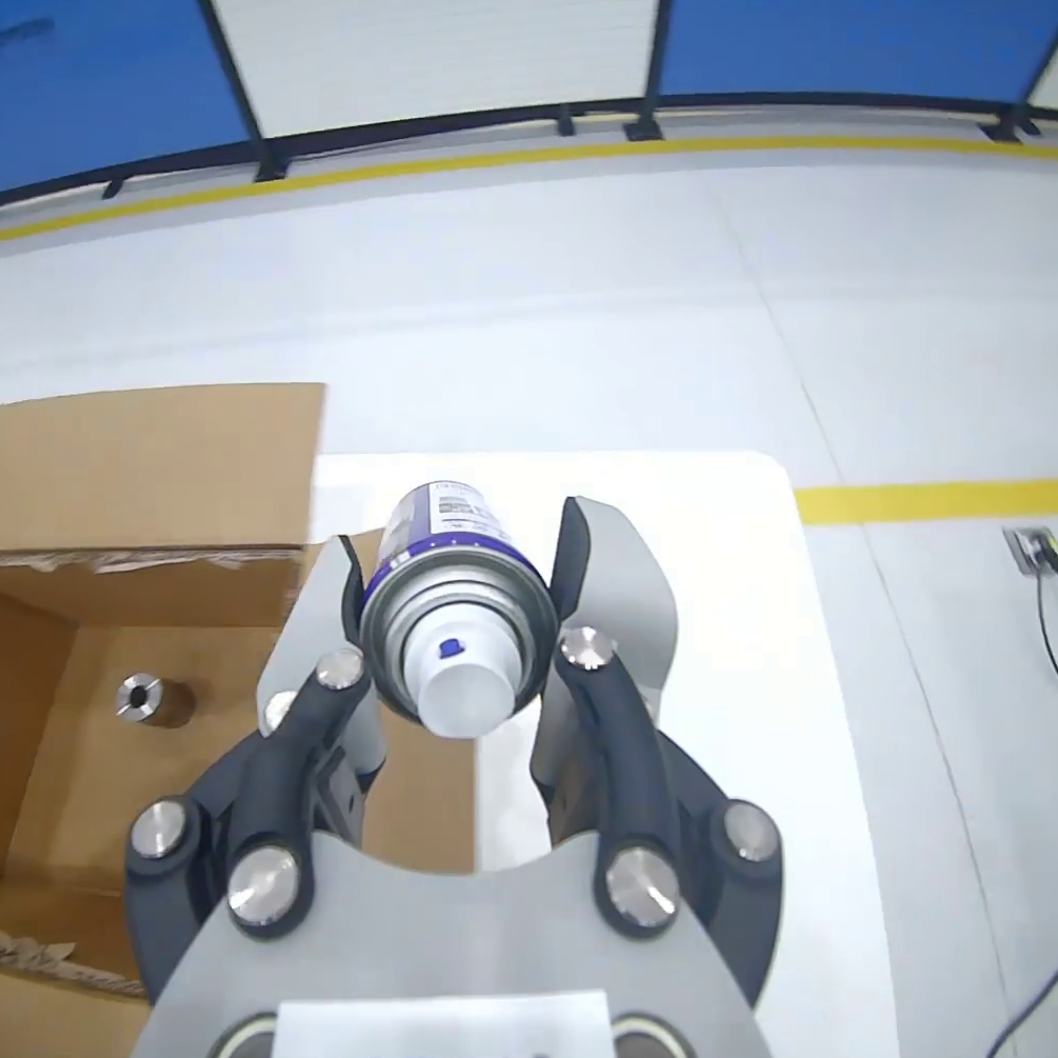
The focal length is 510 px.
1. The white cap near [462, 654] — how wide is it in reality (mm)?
21 millimetres or so.
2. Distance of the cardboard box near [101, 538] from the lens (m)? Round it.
The camera is 0.32 metres from the cardboard box near [101, 538].
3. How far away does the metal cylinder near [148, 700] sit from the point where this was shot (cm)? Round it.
That's 39 centimetres.
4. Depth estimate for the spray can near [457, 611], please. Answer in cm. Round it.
10 centimetres.
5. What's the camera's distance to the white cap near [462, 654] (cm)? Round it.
Roughly 9 centimetres from the viewpoint.
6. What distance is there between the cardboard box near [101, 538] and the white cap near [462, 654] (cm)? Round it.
About 33 centimetres apart.
